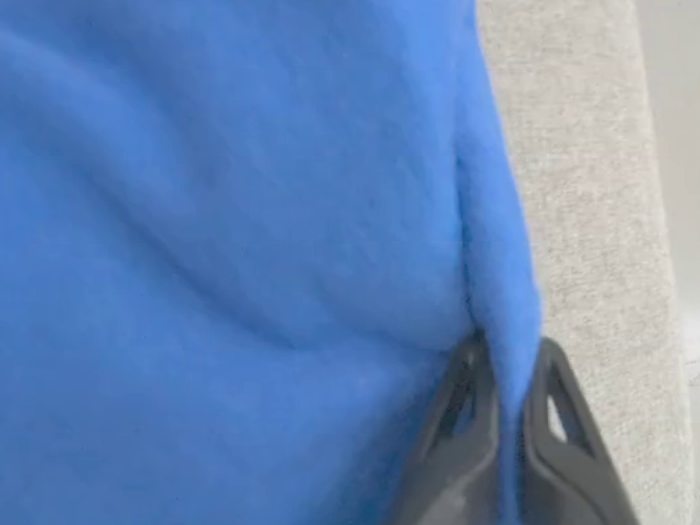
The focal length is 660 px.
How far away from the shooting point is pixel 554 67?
0.219m

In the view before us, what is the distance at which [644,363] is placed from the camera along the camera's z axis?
22.3 cm

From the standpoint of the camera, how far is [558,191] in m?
0.216

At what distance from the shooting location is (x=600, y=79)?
0.737 ft

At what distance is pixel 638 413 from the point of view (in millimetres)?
217
